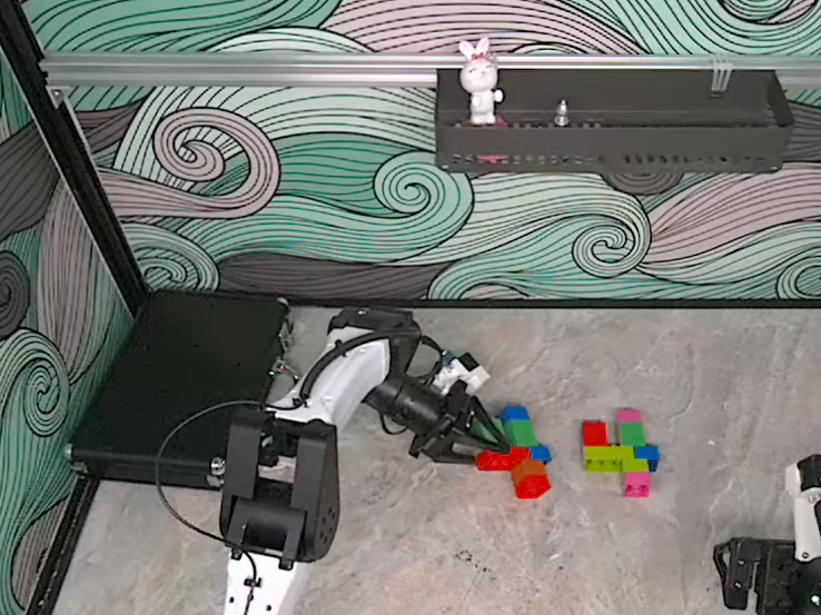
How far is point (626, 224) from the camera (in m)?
1.18
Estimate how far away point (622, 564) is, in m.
0.96
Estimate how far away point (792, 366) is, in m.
1.16
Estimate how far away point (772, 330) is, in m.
1.21
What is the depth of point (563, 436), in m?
1.07
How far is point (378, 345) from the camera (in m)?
0.85
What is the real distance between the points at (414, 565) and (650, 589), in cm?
27.8
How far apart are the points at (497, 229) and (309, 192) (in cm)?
27.2
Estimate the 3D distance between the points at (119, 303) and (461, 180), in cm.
55.5
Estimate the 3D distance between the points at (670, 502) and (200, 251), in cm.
76.7
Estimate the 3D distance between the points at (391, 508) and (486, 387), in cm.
22.9
